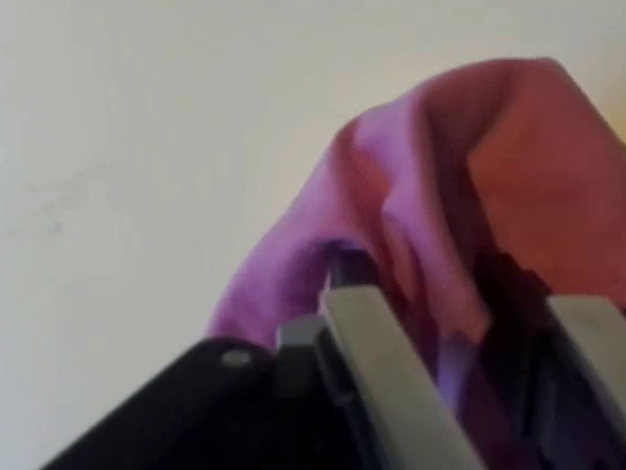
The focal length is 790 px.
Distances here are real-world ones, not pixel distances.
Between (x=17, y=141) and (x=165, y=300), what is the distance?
9.4 cm

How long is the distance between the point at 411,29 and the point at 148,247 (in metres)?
0.116

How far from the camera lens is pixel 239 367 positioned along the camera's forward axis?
0.377ft

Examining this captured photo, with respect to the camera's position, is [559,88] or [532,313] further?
[559,88]

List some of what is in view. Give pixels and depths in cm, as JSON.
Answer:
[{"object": "towel", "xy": [557, 179], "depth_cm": 17.0}]

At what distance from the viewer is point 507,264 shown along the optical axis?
16.8 cm

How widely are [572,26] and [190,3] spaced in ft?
0.432

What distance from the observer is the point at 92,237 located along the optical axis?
0.283 m

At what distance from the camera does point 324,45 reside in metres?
0.257

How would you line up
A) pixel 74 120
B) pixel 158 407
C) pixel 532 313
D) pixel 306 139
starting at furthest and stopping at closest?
pixel 74 120
pixel 306 139
pixel 532 313
pixel 158 407

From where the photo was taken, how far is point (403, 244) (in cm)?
16.3

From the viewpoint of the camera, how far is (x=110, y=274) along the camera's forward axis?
278mm

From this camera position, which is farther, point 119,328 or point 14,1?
point 14,1

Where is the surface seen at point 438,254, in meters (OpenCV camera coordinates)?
(0.025, 0.004, 0.157)

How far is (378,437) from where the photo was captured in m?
0.094

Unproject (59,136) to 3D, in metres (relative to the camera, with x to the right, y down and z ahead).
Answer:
(-0.096, -0.038, 0.295)

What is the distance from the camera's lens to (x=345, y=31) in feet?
0.835
